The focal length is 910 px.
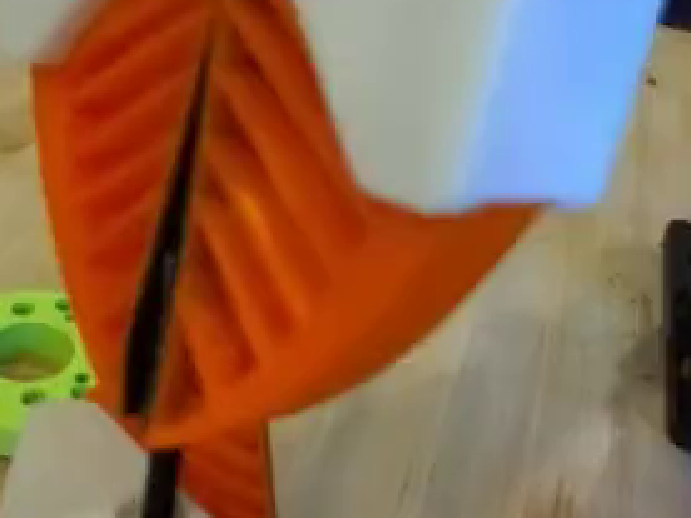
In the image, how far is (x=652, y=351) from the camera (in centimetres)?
48.2

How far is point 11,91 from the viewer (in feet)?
1.98

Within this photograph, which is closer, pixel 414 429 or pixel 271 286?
pixel 271 286

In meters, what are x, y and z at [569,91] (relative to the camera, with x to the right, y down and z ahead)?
(0.024, -0.018, 0.104)

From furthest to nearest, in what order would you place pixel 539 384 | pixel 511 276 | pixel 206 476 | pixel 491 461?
1. pixel 511 276
2. pixel 539 384
3. pixel 491 461
4. pixel 206 476

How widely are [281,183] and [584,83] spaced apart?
4.1cm

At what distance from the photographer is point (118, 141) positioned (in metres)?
0.15

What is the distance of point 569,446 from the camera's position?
41.3cm

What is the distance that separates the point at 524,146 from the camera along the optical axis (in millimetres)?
103

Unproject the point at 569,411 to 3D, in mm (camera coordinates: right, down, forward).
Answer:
(104, 72, 434)

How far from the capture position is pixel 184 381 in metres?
0.14

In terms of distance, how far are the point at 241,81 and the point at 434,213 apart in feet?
0.12

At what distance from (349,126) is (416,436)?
0.31 meters

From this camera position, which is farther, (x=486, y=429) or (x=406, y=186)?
(x=486, y=429)

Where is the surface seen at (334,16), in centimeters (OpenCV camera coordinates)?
(-0.1, -2.8, 10.7)

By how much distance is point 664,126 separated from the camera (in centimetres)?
72.1

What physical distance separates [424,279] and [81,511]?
0.08m

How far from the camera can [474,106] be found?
3.86 inches

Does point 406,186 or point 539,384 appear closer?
point 406,186

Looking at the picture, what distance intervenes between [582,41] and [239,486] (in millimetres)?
97

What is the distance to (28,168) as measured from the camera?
52.7cm

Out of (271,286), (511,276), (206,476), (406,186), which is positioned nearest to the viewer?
(406,186)
